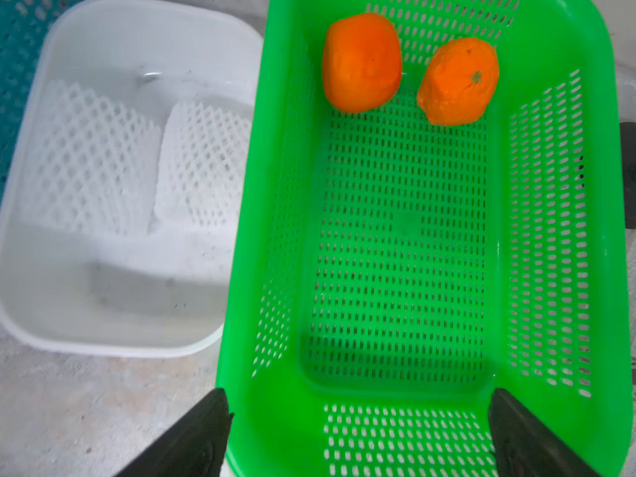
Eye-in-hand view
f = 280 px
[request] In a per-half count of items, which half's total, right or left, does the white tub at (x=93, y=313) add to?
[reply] left
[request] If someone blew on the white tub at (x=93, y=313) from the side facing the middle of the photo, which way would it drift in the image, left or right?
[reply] left
